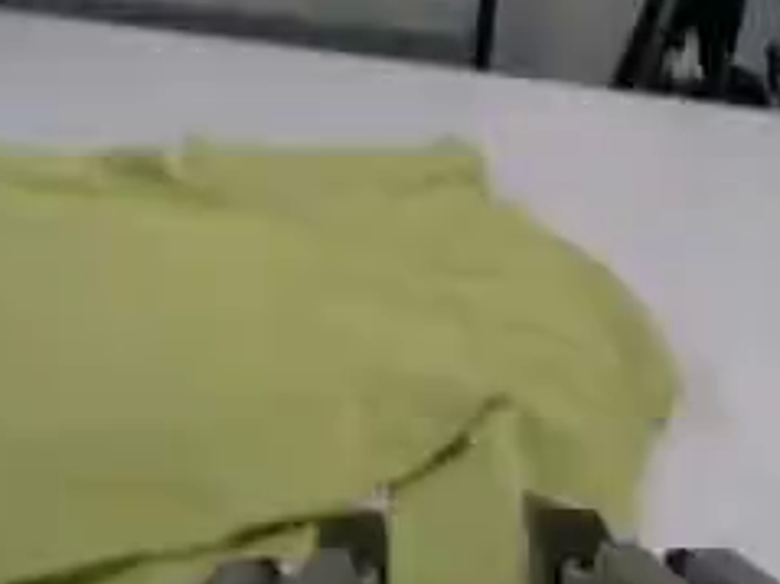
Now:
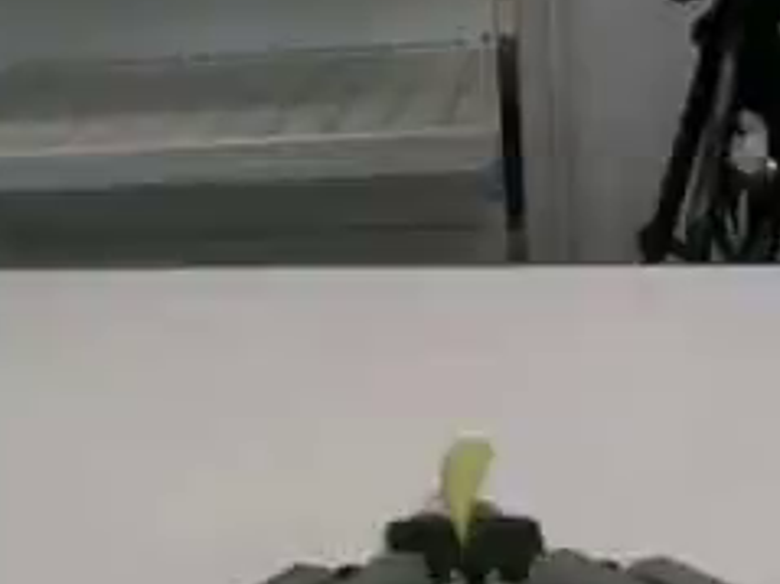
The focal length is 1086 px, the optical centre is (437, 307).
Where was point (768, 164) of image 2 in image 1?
[696, 74]
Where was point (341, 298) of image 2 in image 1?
[347, 76]
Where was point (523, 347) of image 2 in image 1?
[480, 120]
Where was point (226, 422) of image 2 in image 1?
[266, 131]
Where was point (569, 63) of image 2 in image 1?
out of view
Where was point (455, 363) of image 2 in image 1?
[430, 122]
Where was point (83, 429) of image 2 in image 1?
[161, 122]
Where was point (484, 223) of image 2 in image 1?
hidden
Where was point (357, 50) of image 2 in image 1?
out of view
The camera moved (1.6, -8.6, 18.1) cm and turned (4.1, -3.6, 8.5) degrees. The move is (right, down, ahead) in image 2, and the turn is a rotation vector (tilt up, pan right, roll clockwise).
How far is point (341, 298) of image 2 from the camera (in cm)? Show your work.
Same point in image 1: (347, 76)
Lens distortion: small
Corrected for the turn = (347, 76) rotated by (-4.1, 3.6, -8.5) degrees = (389, 167)
Parallax in y = 167 − 298 = -131 px
Pixels from centre = 167 − 307 = -140 px
Depth = (focal length × move down − pixels from centre × move ahead) / parallax = (1086 × (-8.6) − (-140) × 18.1) / (-131) = (-9339.6 − (-2534)) / (-131) = -6805.6 / (-131) = 52.0 cm
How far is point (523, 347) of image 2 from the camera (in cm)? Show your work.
Same point in image 1: (480, 120)
Lens distortion: small
Corrected for the turn = (480, 120) rotated by (-4.1, 3.6, -8.5) degrees = (525, 189)
Parallax in y = 189 − 347 = -158 px
Pixels from centre = 189 − 307 = -118 px
Depth = (focal length × move down − pixels from centre × move ahead) / parallax = (1086 × (-8.6) − (-118) × 18.1) / (-158) = (-9339.6 − (-2135.8)) / (-158) = -7203.8 / (-158) = 45.6 cm
